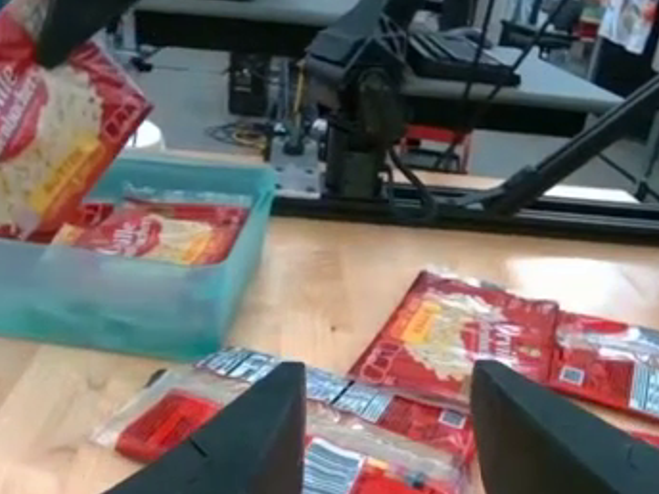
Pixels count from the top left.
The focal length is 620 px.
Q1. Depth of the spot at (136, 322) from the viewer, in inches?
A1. 14 inches

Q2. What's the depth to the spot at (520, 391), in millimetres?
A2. 89 millimetres

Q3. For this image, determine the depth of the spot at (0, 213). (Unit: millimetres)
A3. 350 millimetres

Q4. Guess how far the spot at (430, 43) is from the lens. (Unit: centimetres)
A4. 107 centimetres

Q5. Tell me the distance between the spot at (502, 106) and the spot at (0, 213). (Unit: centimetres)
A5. 73 centimetres

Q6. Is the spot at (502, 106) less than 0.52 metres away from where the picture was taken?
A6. no

